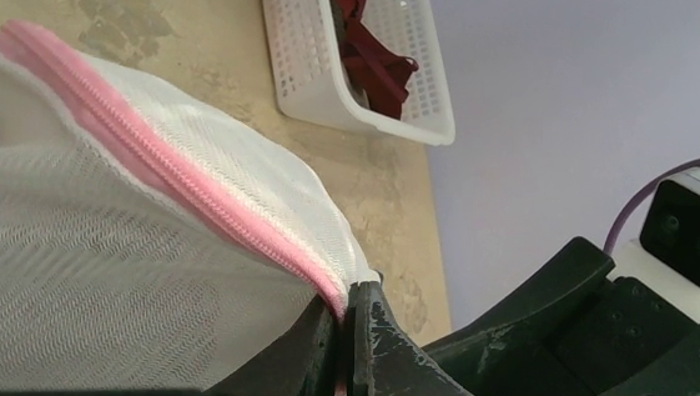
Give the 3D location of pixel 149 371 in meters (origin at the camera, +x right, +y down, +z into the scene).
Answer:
(-0.053, 0.046, 0.145)

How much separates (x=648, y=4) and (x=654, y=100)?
14.3 centimetres

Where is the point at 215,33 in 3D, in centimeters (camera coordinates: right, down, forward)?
(-12.6, -15.5, 51.4)

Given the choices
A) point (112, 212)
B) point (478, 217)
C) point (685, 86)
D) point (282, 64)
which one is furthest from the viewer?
point (478, 217)

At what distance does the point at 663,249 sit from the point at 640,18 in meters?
0.631

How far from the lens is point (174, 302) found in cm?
14.0

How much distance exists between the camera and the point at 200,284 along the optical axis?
13.8 centimetres

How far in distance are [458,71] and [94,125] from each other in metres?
0.816

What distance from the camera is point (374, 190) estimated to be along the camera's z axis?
27.29 inches

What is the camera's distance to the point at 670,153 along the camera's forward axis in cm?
68.3

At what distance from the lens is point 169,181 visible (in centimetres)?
12.2

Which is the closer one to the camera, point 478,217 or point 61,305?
point 61,305

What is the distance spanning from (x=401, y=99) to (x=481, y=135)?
0.278 metres

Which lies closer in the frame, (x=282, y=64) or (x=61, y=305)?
(x=61, y=305)

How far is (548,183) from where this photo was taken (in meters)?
0.769

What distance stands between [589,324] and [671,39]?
643mm

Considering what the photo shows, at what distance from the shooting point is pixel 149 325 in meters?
0.142

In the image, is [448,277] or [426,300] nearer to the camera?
[426,300]

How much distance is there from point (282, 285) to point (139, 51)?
0.368 metres

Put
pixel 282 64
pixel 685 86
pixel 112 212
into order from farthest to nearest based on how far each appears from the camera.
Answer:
pixel 685 86 > pixel 282 64 > pixel 112 212

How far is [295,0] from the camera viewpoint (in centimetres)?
52.7

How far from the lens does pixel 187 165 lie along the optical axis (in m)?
0.123

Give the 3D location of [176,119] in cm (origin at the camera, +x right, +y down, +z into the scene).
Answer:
(-4.2, -1.9, 13.2)
